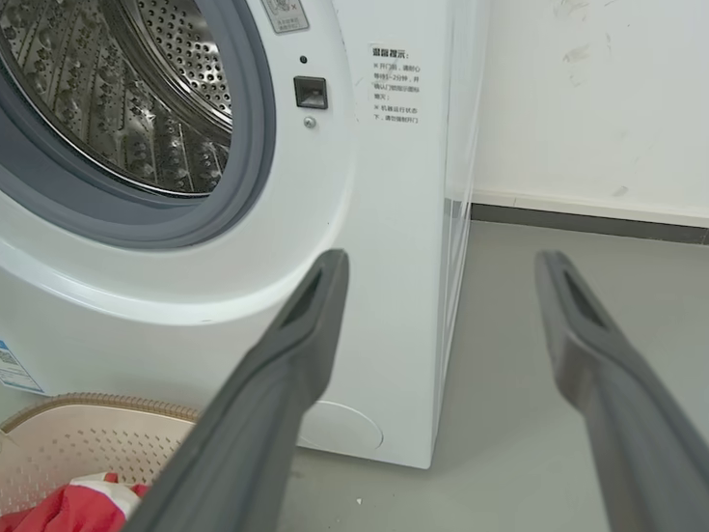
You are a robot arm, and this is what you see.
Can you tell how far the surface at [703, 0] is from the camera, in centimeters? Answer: ~64 centimeters
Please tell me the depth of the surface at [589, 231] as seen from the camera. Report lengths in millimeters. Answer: ~953 millimeters
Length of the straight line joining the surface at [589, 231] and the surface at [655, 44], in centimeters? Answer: ~39 centimeters
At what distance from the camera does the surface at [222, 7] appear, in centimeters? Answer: ~32 centimeters
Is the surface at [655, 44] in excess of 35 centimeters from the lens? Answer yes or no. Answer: yes
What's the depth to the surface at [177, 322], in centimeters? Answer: ~53 centimeters
